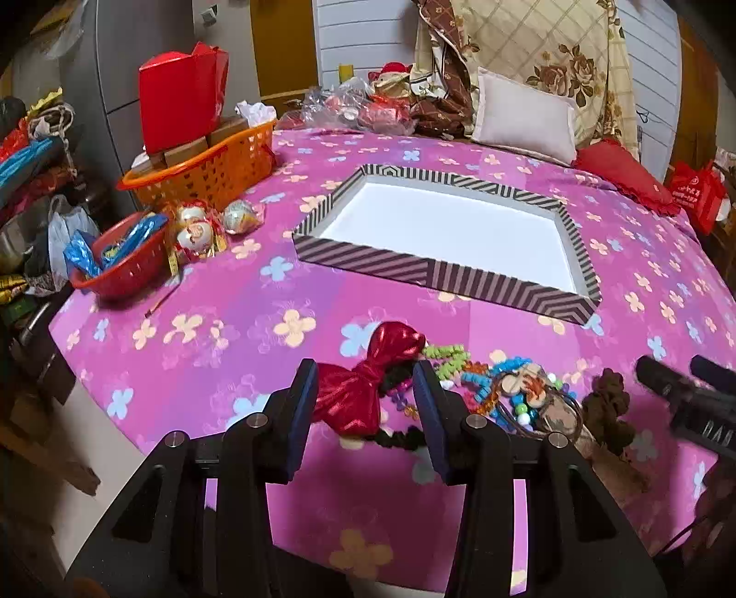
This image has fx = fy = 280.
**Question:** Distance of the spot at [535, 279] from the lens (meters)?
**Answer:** 0.276

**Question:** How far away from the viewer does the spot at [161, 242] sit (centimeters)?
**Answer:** 29.0

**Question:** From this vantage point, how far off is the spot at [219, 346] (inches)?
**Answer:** 9.3

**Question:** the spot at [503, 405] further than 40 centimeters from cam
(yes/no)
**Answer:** No.

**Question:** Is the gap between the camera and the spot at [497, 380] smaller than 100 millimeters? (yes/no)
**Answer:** No.

